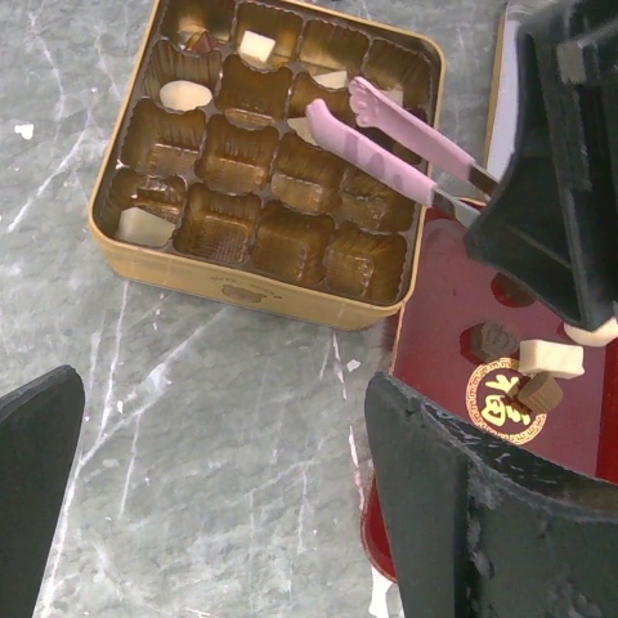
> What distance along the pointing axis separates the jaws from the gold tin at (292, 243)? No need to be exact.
Approx. 0.17 meters.
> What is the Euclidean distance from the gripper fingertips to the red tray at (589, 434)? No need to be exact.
Approx. 0.31 meters.
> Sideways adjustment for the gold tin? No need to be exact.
Right: 0.03 meters.
